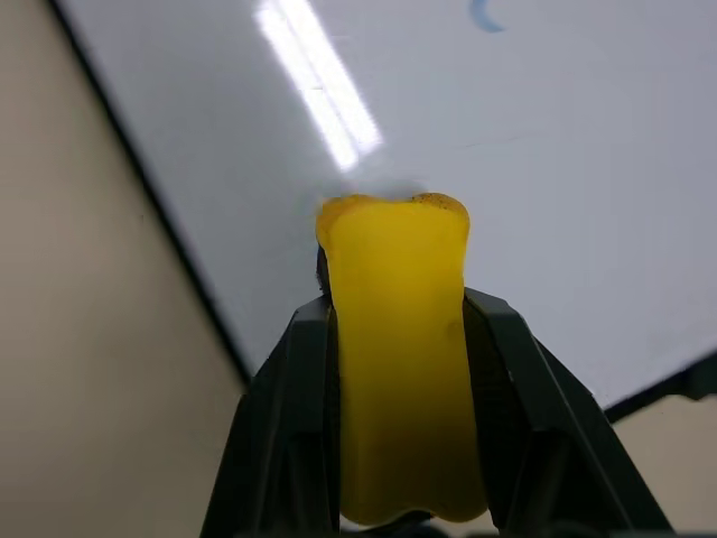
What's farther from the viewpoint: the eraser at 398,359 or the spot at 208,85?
That would be the spot at 208,85.
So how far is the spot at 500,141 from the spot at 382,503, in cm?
It's about 9.7 centimetres.
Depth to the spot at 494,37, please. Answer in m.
Around 0.123 metres.
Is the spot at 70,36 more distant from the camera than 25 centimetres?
No.
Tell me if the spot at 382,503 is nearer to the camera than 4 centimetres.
No.
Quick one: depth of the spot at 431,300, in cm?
Roughly 8.6 centimetres.
